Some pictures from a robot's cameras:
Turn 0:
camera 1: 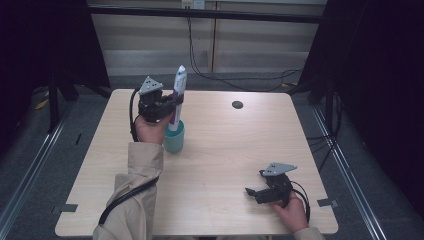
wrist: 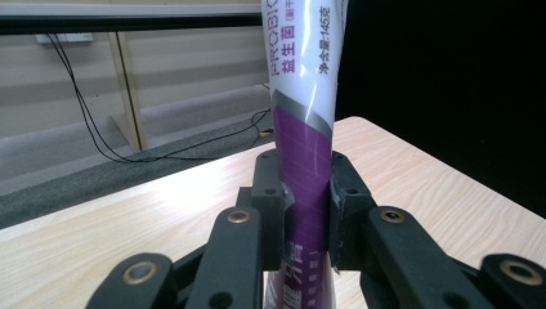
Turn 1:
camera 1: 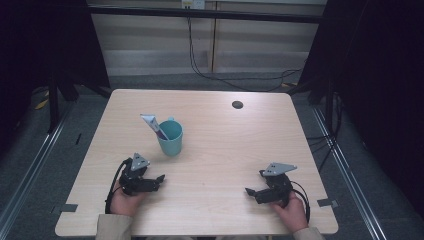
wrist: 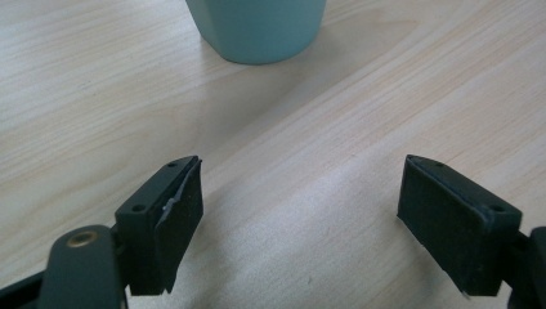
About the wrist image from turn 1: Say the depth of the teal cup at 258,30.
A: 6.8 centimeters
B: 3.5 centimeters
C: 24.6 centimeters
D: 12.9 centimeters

D

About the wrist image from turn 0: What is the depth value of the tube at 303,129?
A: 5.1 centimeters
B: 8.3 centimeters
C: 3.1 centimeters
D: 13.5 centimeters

B

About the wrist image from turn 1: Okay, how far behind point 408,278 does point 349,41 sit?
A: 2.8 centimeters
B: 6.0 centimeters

B

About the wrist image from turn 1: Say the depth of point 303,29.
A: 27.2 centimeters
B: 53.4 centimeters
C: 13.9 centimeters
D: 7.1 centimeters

C

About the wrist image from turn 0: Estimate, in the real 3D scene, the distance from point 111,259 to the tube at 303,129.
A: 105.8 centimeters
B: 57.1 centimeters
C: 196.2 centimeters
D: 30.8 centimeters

D

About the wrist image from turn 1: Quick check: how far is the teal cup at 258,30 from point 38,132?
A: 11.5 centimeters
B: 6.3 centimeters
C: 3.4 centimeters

A

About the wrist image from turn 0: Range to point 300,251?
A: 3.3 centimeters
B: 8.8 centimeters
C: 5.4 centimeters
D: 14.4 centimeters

B

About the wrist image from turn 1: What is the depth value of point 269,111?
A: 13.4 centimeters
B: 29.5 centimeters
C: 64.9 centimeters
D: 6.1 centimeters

A

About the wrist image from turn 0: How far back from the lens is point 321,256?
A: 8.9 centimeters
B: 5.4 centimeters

A

